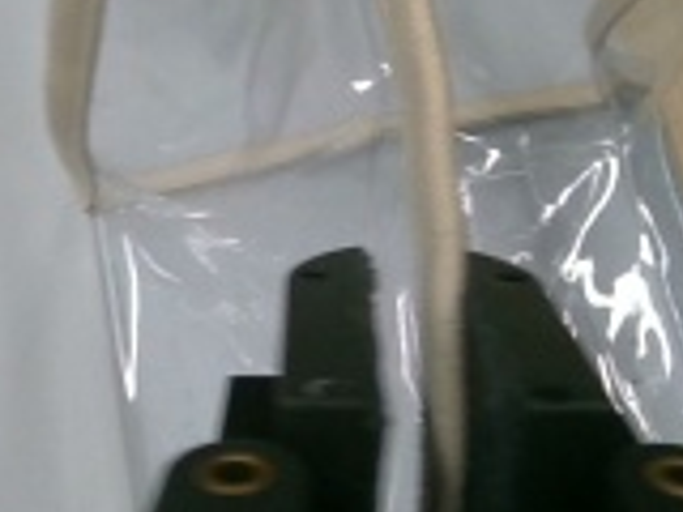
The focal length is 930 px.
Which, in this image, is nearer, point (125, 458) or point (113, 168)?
point (125, 458)

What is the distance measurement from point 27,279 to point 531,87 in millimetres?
185

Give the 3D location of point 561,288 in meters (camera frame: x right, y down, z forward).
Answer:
(0.072, 0.010, 0.306)

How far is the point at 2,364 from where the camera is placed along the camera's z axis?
0.940 ft

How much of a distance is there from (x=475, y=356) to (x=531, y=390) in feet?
0.035

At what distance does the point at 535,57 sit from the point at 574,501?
0.280 m

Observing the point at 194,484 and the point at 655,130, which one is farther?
the point at 655,130

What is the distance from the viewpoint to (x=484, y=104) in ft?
1.071

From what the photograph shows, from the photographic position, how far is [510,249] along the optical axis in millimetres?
309

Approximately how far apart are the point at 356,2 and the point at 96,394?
16.8cm

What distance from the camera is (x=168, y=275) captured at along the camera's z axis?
0.300 metres

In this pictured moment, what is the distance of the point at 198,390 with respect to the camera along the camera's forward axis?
287 mm

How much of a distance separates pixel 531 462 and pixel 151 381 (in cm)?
22.5

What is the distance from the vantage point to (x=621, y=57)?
0.333 metres

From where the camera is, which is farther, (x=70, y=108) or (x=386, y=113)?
(x=386, y=113)

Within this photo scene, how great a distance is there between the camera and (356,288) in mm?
105

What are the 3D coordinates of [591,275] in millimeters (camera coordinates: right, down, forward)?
(82, 6, 307)

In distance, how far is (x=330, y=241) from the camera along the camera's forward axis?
1.006 ft

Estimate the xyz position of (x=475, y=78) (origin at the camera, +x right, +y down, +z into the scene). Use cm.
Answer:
(4.8, -6.3, 33.1)

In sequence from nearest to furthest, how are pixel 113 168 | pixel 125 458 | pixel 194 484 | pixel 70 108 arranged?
pixel 194 484 → pixel 70 108 → pixel 125 458 → pixel 113 168

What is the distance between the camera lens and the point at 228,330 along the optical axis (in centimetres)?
29.4

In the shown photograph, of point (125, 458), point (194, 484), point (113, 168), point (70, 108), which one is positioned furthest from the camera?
point (113, 168)

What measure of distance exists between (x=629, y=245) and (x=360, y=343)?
0.243m
